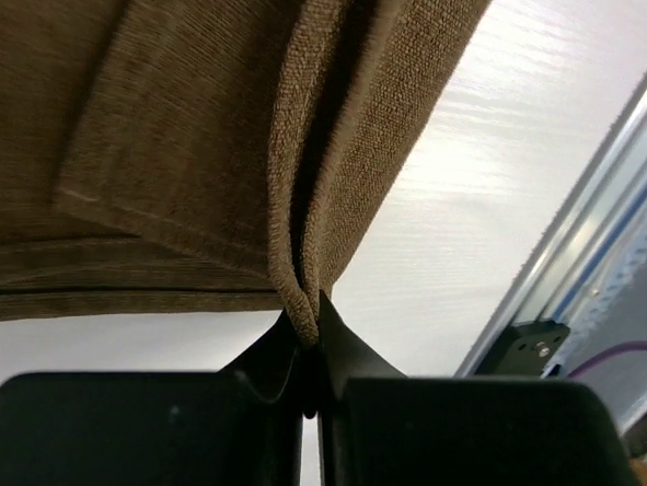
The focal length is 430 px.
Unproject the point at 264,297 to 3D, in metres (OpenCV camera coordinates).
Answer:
(-0.021, 0.020, 0.155)

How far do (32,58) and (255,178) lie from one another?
0.187 feet

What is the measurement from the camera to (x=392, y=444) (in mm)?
30

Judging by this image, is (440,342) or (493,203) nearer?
(493,203)

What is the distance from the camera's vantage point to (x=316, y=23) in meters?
0.102

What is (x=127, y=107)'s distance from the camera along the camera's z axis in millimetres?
101

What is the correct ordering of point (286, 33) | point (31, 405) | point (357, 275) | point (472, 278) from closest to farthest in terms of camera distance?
point (31, 405) < point (286, 33) < point (357, 275) < point (472, 278)

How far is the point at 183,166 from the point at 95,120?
0.023 meters

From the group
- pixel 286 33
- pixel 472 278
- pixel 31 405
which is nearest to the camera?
pixel 31 405

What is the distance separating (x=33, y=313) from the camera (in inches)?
4.69

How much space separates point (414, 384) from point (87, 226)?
107 millimetres

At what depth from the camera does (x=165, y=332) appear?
0.493 feet

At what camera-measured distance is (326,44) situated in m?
0.108

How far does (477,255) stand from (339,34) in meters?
0.143

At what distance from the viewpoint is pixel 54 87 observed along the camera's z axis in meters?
0.093

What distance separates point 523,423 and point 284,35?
100 mm

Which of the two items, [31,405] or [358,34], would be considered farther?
[358,34]

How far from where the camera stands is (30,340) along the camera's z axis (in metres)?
0.129

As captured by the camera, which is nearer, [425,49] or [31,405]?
[31,405]

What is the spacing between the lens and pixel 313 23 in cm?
10.2

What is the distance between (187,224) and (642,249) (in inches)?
12.46

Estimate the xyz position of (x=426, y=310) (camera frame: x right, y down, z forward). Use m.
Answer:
(0.053, 0.035, 0.223)

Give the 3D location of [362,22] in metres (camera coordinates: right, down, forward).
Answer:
(0.010, -0.056, 0.108)
